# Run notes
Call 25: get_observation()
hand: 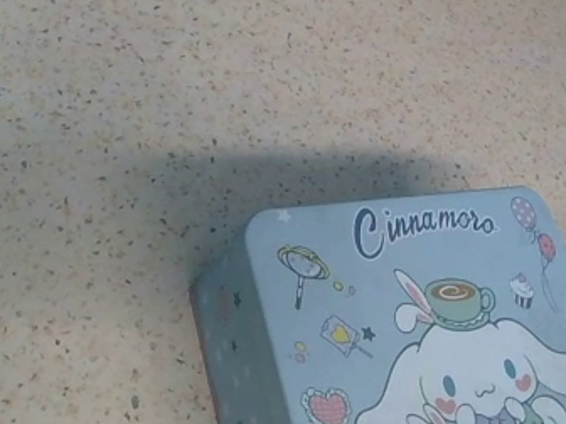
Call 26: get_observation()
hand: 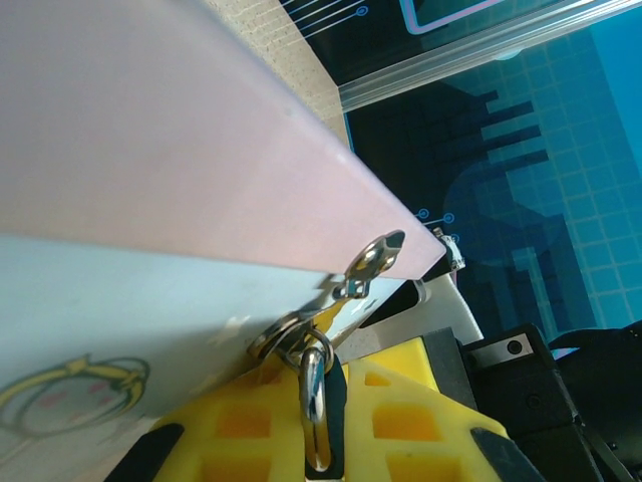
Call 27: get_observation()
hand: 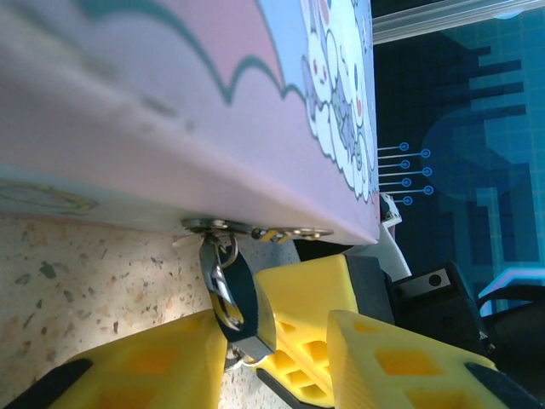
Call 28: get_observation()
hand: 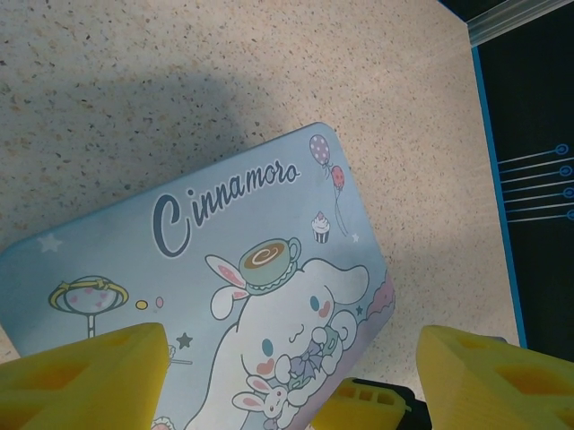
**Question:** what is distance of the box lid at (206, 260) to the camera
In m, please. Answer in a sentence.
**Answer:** The distance from the camera to the box lid at (206, 260) is 0.14 metres.

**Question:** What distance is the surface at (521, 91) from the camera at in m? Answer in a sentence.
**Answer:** The z-distance from the camera to the surface at (521, 91) is 0.62 metres.

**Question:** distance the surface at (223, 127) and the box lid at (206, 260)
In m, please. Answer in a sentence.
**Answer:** Going straight from the surface at (223, 127) to the box lid at (206, 260) covers 0.13 metres.

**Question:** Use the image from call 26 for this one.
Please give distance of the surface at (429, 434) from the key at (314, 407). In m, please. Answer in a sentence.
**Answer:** The 3D distance between the surface at (429, 434) and the key at (314, 407) comes to 0.02 metres.

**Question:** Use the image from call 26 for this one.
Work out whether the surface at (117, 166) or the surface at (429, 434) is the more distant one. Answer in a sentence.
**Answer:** Comparing the surface at (429, 434) and the surface at (117, 166), the more distant object is the surface at (429, 434).

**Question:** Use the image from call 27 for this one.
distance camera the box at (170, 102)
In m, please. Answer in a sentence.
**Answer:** The box at (170, 102) has a depth from the camera of 0.04 metres.

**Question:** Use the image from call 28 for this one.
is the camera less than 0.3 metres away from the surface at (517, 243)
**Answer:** Nope

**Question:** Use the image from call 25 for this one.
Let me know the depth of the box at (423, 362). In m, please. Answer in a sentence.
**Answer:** From where the picture was taken, the box at (423, 362) is about 0.26 metres away.

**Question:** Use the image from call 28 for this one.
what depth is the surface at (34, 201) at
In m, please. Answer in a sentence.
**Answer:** From where the picture was taken, the surface at (34, 201) is about 0.17 metres away.

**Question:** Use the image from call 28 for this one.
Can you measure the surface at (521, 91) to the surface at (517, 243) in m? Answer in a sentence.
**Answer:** As the crow flies, the surface at (521, 91) to the surface at (517, 243) is 0.27 metres.

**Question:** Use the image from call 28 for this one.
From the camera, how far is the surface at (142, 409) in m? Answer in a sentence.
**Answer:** The distance between the lens and the surface at (142, 409) is 0.08 metres.

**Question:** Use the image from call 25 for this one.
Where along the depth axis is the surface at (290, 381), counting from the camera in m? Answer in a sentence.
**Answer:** By my estimate, the surface at (290, 381) is 0.24 metres from the camera.

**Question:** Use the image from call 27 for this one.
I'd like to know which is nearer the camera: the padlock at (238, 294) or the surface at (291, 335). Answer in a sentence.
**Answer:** Of the padlock at (238, 294) and the surface at (291, 335), the one in front from the camera's view is the padlock at (238, 294).

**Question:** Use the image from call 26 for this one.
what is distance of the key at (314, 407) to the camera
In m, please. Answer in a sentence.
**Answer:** The key at (314, 407) has a depth from the camera of 0.06 metres.

